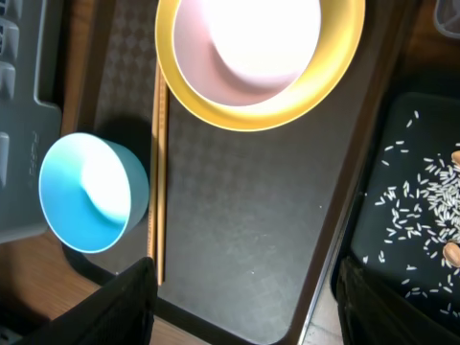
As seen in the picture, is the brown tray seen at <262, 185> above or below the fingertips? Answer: above
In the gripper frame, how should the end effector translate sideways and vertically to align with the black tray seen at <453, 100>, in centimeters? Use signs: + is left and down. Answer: (-15.9, -2.3)
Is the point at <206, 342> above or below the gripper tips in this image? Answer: below
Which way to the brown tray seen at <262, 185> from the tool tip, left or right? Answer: right
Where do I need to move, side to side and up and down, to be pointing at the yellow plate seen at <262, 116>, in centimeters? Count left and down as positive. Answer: (-1.5, -0.2)
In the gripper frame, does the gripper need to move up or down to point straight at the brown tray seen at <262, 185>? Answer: down
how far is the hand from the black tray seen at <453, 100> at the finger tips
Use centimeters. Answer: 23.0
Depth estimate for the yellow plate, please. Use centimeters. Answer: 27.0
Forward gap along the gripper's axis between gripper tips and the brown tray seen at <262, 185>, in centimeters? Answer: 18.7
